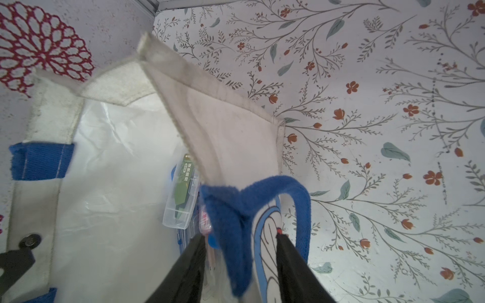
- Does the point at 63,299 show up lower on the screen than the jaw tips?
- Yes
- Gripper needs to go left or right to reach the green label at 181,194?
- Left
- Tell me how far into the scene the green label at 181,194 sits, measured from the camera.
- Approximately 25 cm
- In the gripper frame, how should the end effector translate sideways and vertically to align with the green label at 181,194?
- Left 9 cm; down 8 cm
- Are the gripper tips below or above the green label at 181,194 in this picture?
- Below
